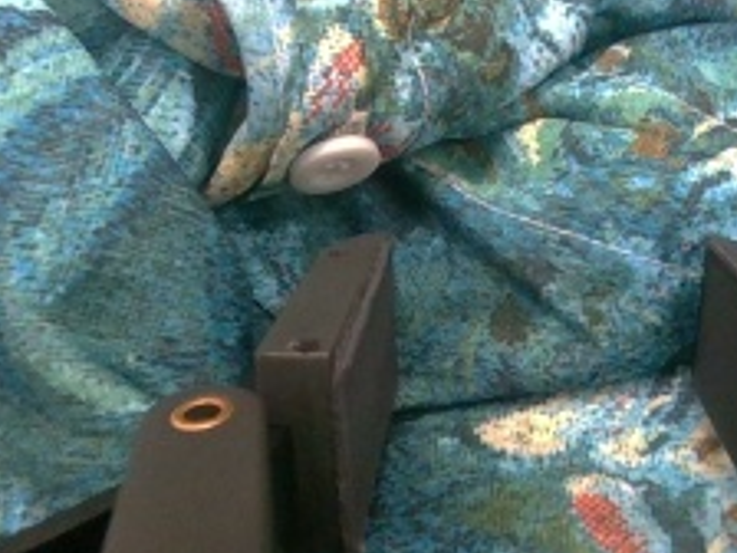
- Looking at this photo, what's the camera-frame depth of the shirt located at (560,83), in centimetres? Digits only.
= 11.1
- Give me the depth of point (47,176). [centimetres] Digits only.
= 8.9
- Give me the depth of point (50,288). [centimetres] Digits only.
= 8.4
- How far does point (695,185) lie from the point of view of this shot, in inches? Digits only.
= 3.6
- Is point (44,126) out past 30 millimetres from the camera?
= Yes.
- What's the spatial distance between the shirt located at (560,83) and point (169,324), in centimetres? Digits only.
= 6.9
